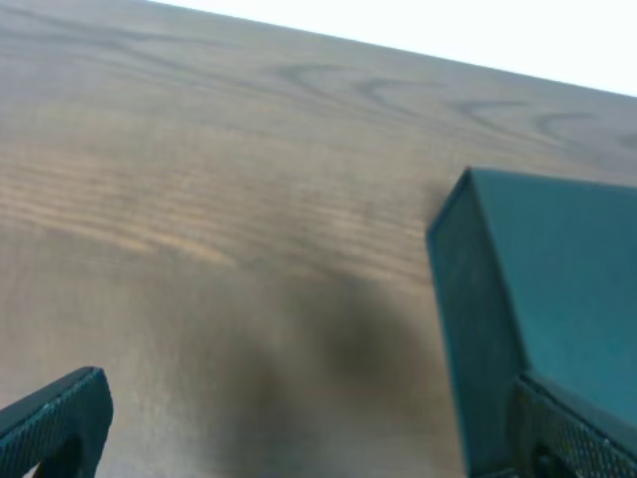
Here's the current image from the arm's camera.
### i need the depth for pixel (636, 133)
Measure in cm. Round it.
51 cm

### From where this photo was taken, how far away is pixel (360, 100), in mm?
459 mm

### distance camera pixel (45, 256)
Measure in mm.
291 mm

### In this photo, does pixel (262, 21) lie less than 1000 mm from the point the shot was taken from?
yep

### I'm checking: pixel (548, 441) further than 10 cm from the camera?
nope

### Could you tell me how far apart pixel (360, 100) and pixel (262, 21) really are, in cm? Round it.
19 cm

